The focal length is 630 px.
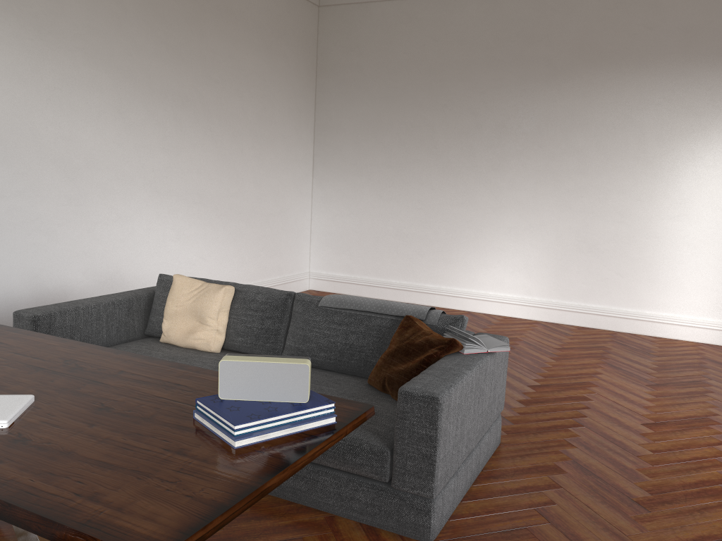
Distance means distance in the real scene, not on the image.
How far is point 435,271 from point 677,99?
317 cm

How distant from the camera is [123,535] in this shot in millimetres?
1267

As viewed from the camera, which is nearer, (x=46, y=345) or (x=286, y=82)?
(x=46, y=345)

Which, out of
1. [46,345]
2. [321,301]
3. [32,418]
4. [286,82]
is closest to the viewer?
[32,418]

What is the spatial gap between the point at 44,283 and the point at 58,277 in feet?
0.45

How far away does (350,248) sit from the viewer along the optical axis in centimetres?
817

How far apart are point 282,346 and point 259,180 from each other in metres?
3.75

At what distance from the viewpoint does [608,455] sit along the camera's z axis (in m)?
3.59

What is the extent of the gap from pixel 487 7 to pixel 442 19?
21.0 inches

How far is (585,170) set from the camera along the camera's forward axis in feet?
22.3

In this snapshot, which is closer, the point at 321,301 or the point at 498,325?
the point at 321,301

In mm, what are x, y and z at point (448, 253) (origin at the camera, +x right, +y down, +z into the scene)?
(1059, -376, 7601)

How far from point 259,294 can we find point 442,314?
121 centimetres

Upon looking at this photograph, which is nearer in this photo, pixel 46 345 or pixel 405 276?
pixel 46 345

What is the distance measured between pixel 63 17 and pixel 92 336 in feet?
8.32

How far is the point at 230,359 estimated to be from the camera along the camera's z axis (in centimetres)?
188

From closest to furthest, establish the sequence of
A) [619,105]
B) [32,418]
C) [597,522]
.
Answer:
[32,418] → [597,522] → [619,105]

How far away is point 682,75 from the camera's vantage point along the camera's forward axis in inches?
248

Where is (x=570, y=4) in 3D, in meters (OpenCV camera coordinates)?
(2.23, -2.98, 6.66)

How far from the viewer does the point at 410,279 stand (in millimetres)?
7863

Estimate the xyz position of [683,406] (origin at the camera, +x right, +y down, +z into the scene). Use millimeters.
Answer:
(2323, 879, 4501)

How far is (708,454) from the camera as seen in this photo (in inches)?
144

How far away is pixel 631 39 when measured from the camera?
645cm
